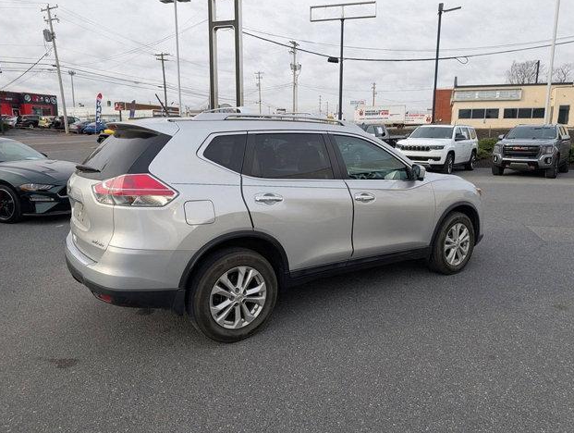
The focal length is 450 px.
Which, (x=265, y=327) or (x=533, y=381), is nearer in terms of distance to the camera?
(x=533, y=381)

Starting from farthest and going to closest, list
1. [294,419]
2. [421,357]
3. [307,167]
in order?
[307,167] > [421,357] > [294,419]

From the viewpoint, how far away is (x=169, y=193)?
309 cm

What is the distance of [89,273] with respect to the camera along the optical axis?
10.7 feet

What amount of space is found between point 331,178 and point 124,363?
7.29ft

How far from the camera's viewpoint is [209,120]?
11.7 feet

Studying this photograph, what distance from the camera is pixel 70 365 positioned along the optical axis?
10.4ft

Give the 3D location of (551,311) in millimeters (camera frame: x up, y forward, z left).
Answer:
(-857, 4051, -2391)

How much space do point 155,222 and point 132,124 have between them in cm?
96

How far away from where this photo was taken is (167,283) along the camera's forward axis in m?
3.15

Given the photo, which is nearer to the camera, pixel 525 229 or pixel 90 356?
pixel 90 356

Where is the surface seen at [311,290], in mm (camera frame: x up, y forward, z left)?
(-766, 4608, -257)

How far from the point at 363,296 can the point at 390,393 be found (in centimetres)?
163

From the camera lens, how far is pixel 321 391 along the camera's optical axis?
287 centimetres

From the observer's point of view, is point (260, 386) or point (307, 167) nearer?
point (260, 386)

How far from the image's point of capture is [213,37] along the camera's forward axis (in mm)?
15455

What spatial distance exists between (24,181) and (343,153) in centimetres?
581

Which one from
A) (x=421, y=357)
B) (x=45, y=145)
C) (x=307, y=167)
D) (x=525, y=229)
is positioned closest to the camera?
(x=421, y=357)

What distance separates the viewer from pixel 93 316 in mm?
3963

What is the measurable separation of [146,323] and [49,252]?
2.97 meters

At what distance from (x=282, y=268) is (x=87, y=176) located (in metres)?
1.71

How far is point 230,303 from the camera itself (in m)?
3.43

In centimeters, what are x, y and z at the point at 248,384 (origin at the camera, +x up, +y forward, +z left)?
(-111, 296, 26)
